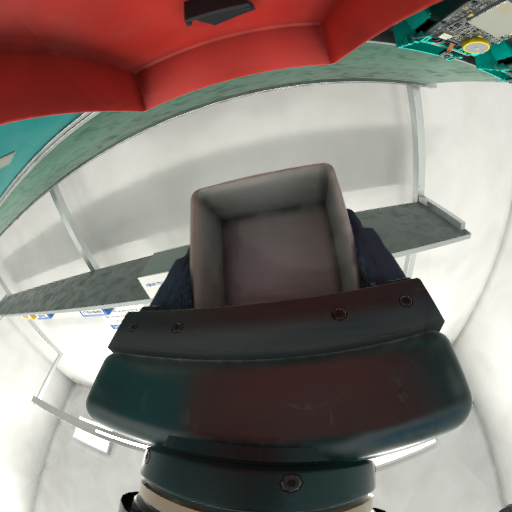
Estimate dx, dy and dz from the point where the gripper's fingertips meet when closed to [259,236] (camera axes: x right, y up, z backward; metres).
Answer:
(-0.009, -0.001, -0.015)

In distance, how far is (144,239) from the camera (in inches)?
30.89

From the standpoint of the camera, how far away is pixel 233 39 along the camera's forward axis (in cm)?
11.6

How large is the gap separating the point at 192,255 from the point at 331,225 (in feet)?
0.319

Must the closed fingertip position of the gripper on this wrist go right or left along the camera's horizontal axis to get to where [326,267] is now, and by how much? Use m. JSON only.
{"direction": "right", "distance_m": 0.037}

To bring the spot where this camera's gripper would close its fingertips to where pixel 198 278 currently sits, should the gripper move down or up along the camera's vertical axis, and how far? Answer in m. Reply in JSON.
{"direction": "down", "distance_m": 0.029}

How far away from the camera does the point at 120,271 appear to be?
25.47 inches

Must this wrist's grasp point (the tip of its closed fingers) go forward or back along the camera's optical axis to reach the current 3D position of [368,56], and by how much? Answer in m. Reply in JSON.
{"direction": "forward", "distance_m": 0.051}

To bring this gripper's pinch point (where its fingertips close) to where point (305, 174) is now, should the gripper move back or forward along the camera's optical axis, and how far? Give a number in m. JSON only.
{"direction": "back", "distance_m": 0.026}

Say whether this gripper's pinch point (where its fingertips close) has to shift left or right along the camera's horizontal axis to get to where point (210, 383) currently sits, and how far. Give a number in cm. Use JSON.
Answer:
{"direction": "left", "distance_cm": 2.3}

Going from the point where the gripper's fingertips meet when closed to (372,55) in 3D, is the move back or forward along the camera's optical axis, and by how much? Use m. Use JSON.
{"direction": "forward", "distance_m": 0.044}

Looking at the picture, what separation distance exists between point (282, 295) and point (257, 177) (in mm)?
80

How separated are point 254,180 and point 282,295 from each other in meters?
0.079

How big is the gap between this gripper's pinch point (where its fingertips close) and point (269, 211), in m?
0.025

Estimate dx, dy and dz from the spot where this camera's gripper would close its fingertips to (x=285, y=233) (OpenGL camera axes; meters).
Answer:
(0.010, 0.001, -0.011)

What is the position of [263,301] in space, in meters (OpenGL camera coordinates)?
(0.005, -0.032, -0.154)

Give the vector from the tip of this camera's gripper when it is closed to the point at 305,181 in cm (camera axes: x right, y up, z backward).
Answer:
(2.0, 3.1, 1.9)

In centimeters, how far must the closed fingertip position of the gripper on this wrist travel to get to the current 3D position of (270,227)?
1.6

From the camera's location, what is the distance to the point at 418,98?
0.395m

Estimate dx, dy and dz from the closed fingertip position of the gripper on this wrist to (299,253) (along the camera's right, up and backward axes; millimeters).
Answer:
(19, -14, -5)
